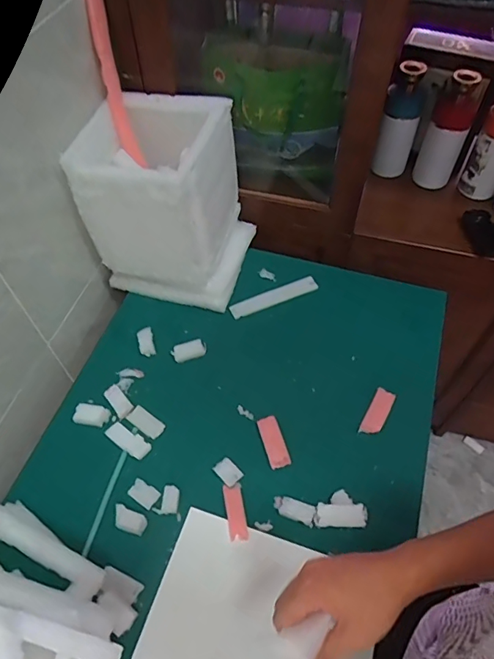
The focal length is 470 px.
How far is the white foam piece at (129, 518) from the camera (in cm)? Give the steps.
Edge pixels: (115, 510), (146, 527)
True span ≈ 5.1 cm
Span in the image = √((146 − 115)² + (527 − 510)²) = 35 px
Distance = focal length × true span / span in the image = 470 × 5.1 / 35 = 68.5 cm
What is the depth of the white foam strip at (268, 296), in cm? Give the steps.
Edge pixels: (231, 313), (315, 282)
True span ≈ 17.1 cm
Span in the image = √((315 − 231)² + (313 − 282)²) = 90 px
Distance = focal length × true span / span in the image = 470 × 17.1 / 90 = 89.3 cm
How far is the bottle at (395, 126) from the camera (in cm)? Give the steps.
Edge pixels: (413, 59), (386, 178)
True span ≈ 24.6 cm
Span in the image = √((413 − 386)² + (178 − 59)²) = 122 px
Distance = focal length × true span / span in the image = 470 × 24.6 / 122 = 94.8 cm
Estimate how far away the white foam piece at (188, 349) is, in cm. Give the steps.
Edge pixels: (172, 356), (205, 346)
True span ≈ 6.1 cm
Span in the image = √((205 − 172)² + (356 − 346)²) = 34 px
Distance = focal length × true span / span in the image = 470 × 6.1 / 34 = 84.3 cm
